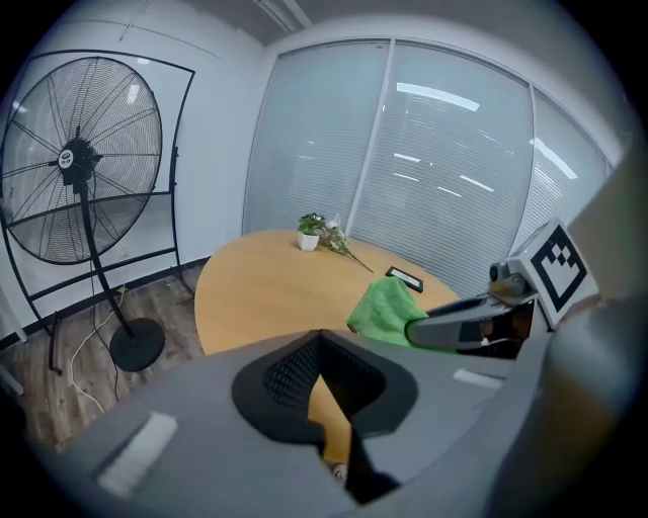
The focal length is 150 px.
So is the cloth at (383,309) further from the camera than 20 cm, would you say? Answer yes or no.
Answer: No
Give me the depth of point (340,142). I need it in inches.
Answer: 35.2
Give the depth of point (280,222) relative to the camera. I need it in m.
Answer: 1.253
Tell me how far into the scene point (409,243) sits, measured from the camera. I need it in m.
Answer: 0.890
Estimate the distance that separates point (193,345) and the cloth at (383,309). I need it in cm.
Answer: 115.7
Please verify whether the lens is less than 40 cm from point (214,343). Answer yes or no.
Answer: Yes
